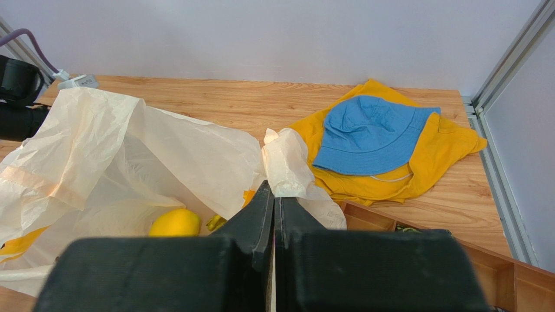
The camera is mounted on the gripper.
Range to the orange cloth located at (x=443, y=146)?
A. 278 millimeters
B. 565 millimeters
B
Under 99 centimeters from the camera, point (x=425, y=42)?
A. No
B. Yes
B
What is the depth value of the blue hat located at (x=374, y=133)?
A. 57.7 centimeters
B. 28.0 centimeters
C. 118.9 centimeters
A
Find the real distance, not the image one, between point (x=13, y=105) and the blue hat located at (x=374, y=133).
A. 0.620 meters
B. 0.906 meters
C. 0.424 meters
A
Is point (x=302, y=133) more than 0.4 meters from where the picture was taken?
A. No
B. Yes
B
